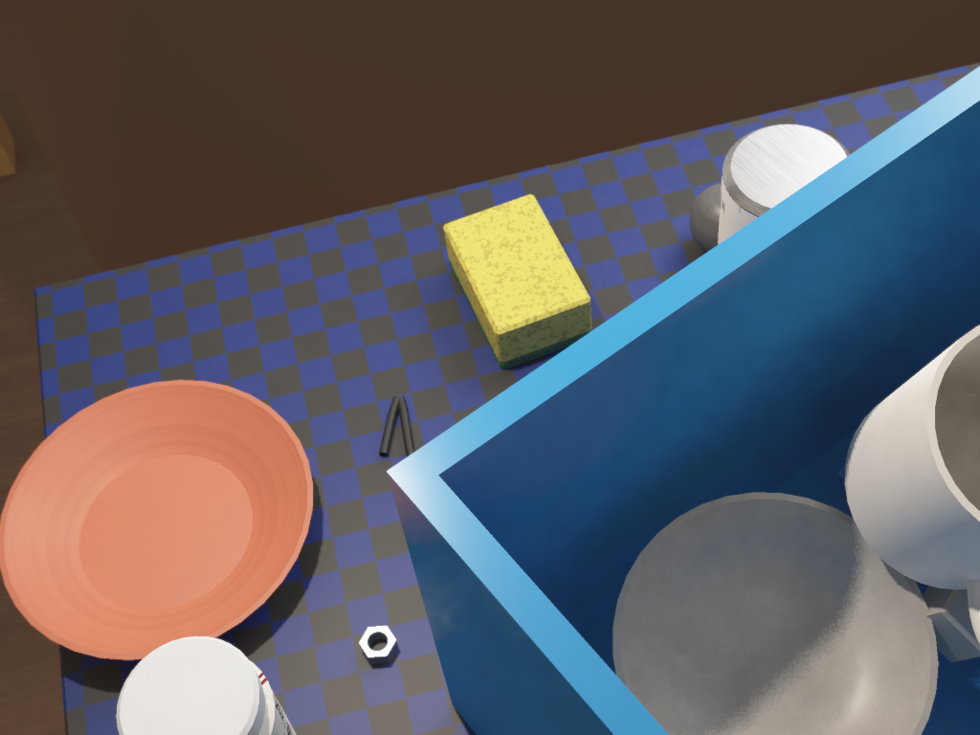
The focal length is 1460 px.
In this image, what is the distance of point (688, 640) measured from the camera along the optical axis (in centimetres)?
63.8

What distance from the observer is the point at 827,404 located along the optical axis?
2.386ft

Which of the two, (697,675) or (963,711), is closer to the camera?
(697,675)

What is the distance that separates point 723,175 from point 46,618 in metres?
0.41

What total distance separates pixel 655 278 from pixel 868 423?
0.845 feet

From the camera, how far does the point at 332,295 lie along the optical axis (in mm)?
864

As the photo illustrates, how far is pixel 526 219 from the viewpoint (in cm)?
83.6

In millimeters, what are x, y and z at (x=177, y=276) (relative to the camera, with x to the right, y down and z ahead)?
(-188, -55, 883)

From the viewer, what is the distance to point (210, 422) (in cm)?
80.3

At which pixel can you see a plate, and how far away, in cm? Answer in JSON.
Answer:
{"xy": [155, 519], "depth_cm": 78.1}

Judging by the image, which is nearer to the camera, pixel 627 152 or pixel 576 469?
pixel 576 469

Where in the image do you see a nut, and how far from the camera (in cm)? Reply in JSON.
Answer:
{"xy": [374, 635], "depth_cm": 73.0}

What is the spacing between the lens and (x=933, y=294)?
72.1cm

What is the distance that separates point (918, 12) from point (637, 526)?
0.67 metres

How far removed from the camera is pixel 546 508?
60.4 centimetres

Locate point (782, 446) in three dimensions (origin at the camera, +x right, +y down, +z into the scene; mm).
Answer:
(145, 39, 726)

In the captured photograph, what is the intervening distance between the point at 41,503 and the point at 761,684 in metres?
0.39

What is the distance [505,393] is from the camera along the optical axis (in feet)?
1.79

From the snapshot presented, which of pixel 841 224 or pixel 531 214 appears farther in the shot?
pixel 531 214
